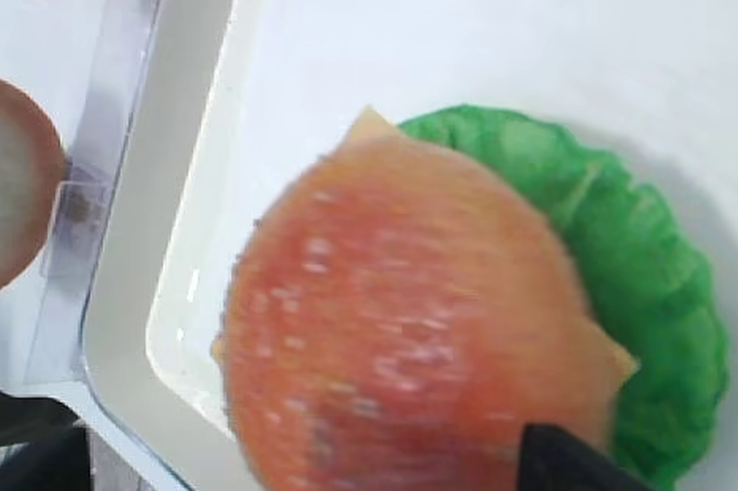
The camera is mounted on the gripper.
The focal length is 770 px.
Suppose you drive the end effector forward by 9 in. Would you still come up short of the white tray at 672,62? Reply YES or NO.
NO.
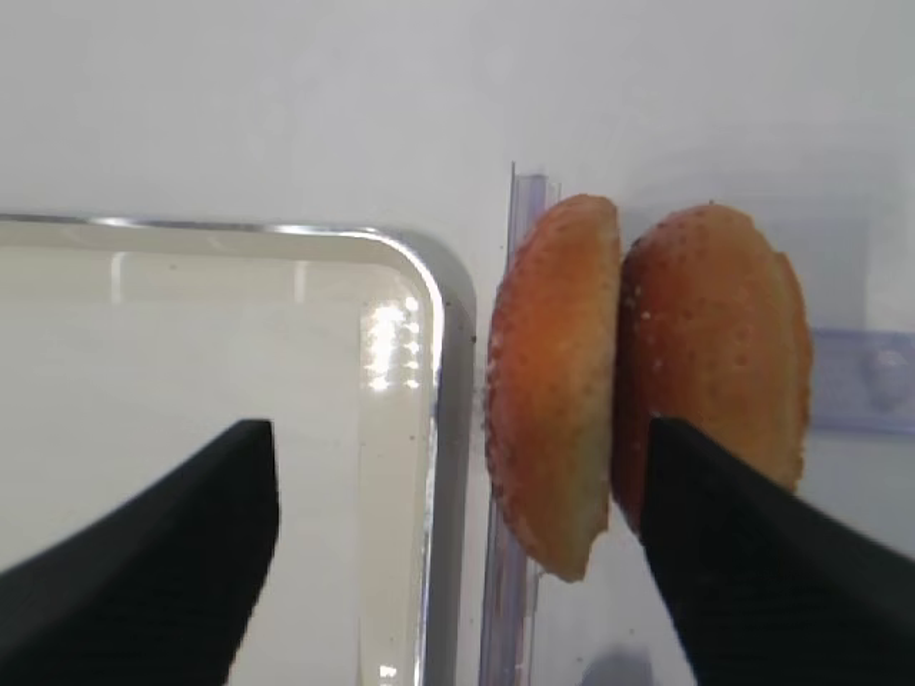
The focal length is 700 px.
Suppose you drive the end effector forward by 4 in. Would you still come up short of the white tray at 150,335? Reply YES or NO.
YES.
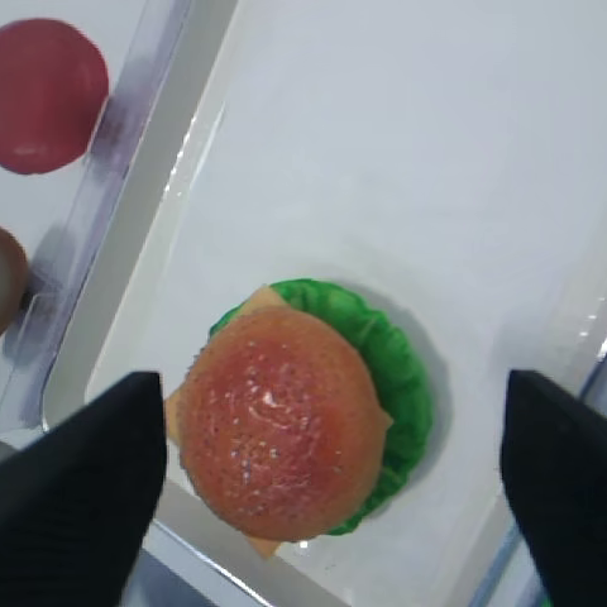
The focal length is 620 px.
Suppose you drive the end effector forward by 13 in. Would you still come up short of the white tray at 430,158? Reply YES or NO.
NO.
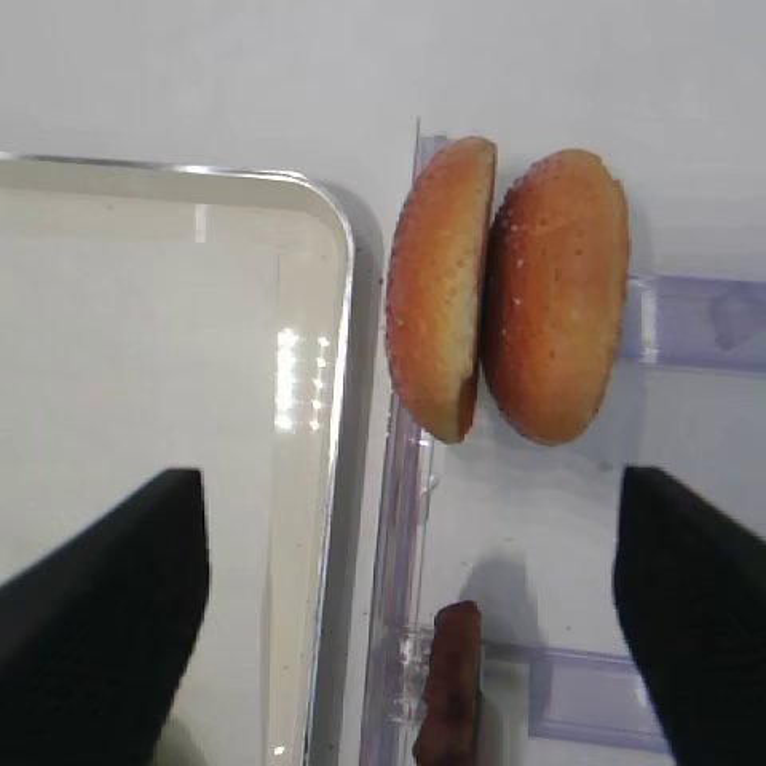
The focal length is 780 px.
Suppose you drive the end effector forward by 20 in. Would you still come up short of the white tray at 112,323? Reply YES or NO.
NO.
